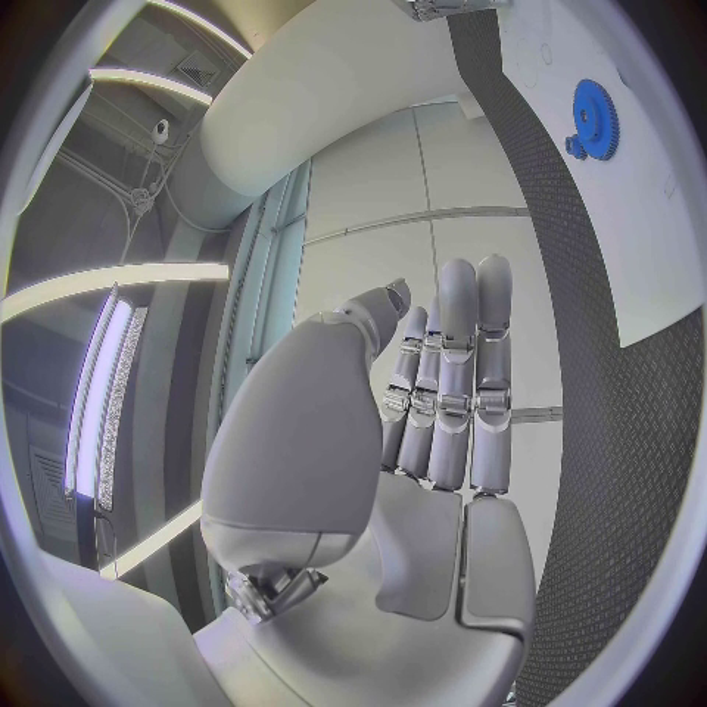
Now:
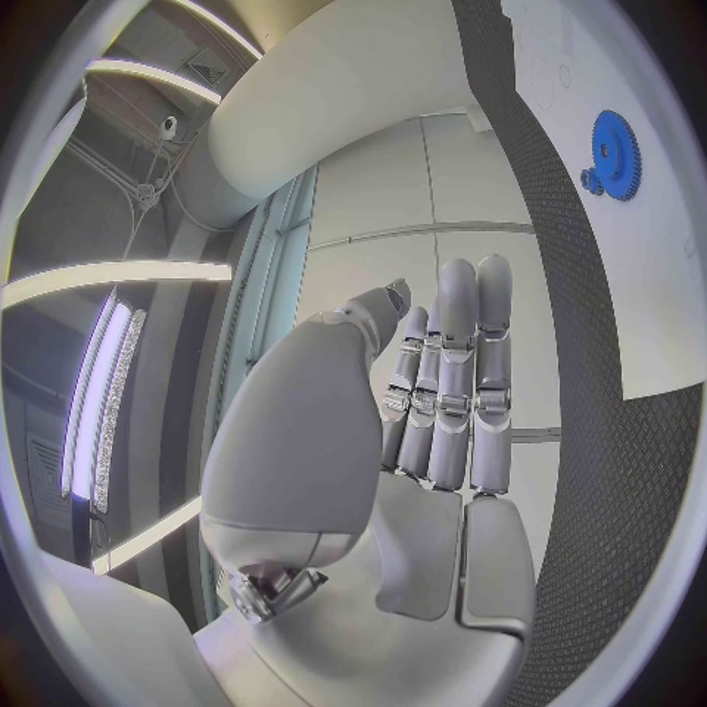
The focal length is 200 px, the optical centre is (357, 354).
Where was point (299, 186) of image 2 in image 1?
[293, 182]
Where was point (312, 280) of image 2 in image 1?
[310, 274]
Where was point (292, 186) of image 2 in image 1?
[286, 182]
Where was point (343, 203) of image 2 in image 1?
[338, 197]
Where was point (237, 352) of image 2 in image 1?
[237, 352]
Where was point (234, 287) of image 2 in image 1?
[232, 287]
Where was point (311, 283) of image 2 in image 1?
[309, 277]
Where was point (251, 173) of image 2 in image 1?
[245, 171]
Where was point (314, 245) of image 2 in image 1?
[310, 239]
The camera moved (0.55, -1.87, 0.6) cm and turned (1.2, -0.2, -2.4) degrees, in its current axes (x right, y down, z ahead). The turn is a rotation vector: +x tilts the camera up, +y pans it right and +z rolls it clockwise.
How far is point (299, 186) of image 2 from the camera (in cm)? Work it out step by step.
Match in image 1: (293, 182)
Lens distortion: too large to triangulate
Depth by eye: about 200.7 cm
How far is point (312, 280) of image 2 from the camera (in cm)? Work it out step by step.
Match in image 1: (310, 274)
Lens distortion: too large to triangulate
Depth by eye: about 126.1 cm
